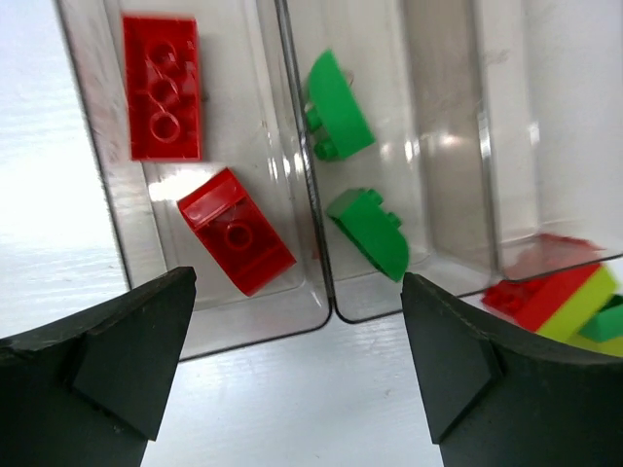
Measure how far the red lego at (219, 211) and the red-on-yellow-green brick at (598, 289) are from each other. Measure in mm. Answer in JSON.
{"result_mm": 221}
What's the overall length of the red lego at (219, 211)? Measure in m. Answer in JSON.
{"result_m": 0.057}
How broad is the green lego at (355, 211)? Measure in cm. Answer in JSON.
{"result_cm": 2.5}
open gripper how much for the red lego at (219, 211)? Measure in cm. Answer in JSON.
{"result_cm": 3.1}
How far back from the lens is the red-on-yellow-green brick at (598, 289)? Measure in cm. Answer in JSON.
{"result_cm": 22.3}
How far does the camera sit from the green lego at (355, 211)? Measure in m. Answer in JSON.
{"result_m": 0.185}
